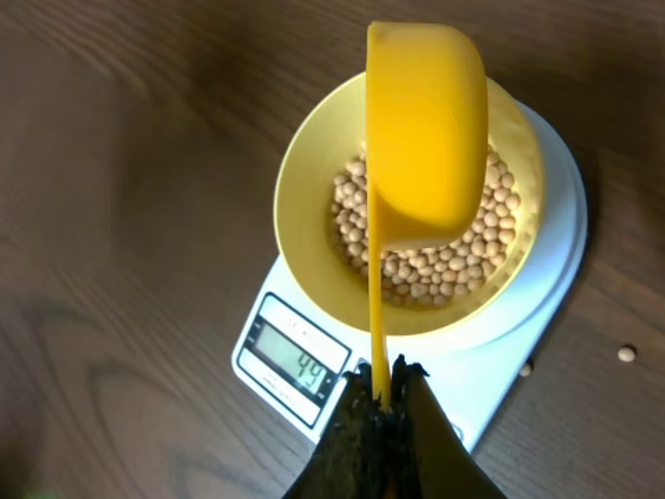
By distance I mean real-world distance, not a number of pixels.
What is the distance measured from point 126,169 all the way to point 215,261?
128 millimetres

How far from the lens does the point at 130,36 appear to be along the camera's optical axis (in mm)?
412

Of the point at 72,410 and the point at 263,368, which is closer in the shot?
the point at 263,368

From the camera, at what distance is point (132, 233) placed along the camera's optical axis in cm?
37.7

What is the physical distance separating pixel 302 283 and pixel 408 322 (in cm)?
5.0

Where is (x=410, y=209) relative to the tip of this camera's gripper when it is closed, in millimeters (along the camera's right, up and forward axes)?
(9, 43, 2)

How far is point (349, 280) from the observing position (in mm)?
219

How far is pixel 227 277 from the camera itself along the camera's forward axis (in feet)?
1.070

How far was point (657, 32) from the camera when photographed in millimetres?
220

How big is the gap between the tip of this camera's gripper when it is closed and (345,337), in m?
0.161

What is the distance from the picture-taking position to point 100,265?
38.9 cm

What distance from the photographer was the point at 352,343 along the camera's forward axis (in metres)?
0.253

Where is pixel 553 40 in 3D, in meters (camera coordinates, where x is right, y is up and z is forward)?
(0.126, 0.119, 0.244)

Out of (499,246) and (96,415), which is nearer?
(499,246)

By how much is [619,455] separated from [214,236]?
283mm

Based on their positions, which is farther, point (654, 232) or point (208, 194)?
point (208, 194)

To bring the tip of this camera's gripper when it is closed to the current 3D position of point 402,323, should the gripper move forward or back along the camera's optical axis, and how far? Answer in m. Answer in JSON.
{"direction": "forward", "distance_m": 0.097}

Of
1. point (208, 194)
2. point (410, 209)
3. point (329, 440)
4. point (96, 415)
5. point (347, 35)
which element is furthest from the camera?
point (96, 415)

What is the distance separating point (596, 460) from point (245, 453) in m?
0.209

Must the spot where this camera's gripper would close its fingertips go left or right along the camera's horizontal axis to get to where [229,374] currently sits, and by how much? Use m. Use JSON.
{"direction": "left", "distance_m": 0.078}

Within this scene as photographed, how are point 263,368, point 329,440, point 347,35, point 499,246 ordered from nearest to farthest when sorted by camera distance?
point 329,440, point 499,246, point 263,368, point 347,35

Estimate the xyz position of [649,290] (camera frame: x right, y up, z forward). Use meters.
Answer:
(0.156, -0.020, 0.207)

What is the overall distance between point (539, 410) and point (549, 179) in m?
0.118

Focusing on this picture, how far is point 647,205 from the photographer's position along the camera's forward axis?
212mm

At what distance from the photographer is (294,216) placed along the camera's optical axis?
217 millimetres

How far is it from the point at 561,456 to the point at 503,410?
0.034 meters

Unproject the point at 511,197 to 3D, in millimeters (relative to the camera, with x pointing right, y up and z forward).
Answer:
(83, 24, 200)
